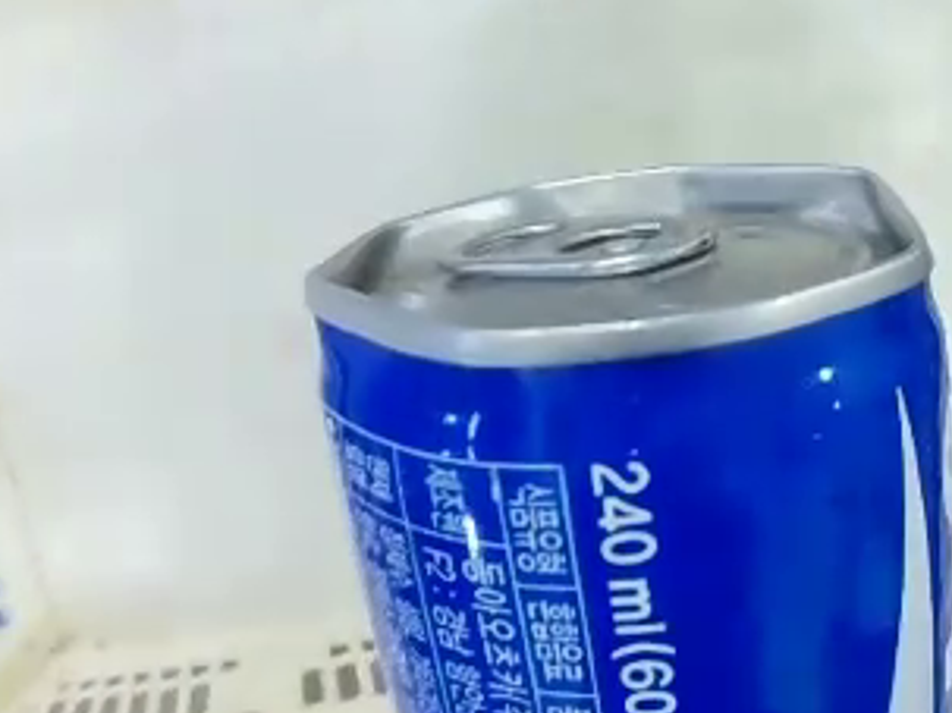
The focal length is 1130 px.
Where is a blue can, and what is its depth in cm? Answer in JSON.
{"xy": [636, 406], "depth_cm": 7.7}
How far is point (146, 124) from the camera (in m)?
0.334
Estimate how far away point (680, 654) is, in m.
0.082
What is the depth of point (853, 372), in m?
0.080
